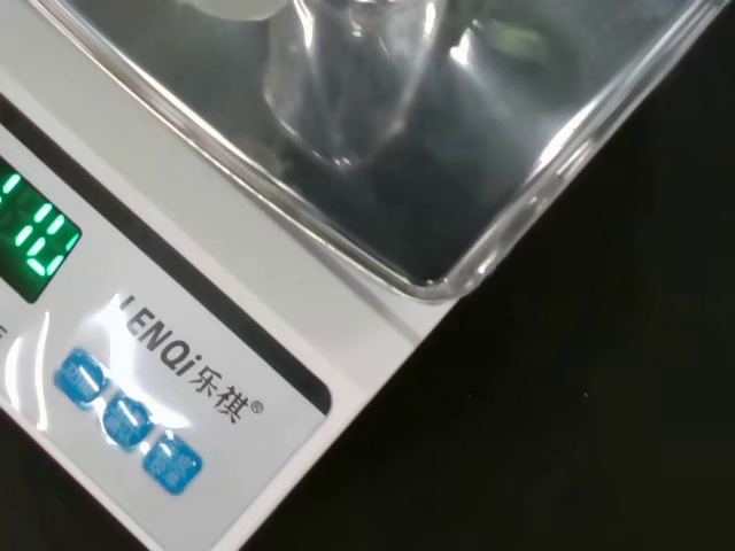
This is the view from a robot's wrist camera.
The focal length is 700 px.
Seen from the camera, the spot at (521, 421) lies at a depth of 9 in.
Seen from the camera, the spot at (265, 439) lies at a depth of 7 in.
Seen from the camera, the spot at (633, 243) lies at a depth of 10 in.
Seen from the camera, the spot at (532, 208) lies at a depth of 6 in.
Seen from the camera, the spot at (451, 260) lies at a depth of 6 in.
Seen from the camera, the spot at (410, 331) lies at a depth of 7 in.
